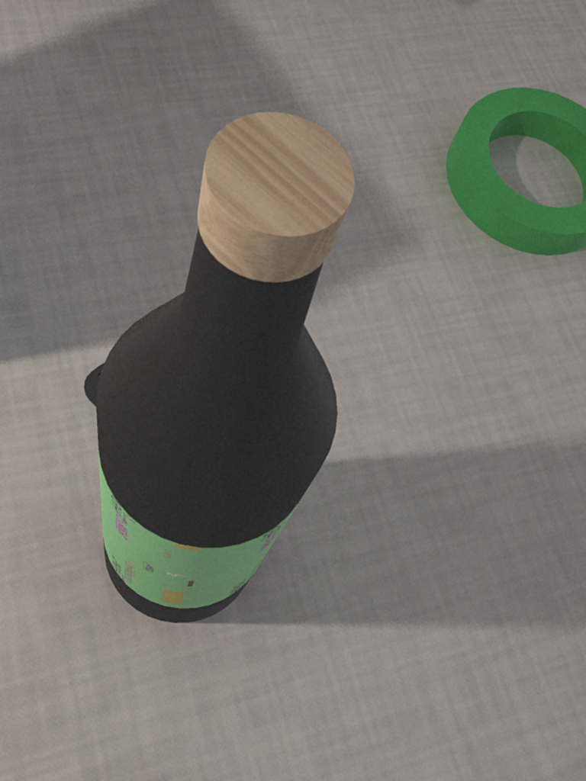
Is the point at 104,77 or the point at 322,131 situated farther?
the point at 104,77

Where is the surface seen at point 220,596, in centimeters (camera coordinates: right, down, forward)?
(-3.2, 9.1, 38.6)

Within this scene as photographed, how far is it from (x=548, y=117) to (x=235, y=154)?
0.467 meters

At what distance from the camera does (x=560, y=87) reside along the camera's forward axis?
625mm

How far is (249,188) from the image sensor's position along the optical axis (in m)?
0.171

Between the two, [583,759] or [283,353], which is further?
[583,759]

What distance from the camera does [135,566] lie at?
1.144 ft

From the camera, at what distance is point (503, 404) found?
51.1cm

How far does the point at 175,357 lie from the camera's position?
0.752ft

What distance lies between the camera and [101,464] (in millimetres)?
292

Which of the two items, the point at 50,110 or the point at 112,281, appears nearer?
the point at 112,281

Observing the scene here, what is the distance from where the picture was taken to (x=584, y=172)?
0.588 m

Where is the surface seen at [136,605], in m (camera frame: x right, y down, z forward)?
(-0.074, 0.102, 0.417)

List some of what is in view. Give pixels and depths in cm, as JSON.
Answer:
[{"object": "bottle", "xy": [224, 378], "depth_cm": 22.4}]

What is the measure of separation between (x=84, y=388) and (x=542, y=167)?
1.115 feet

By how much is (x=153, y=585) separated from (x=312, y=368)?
6.10 inches

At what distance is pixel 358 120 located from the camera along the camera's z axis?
1.899ft

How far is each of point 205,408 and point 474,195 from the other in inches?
14.39
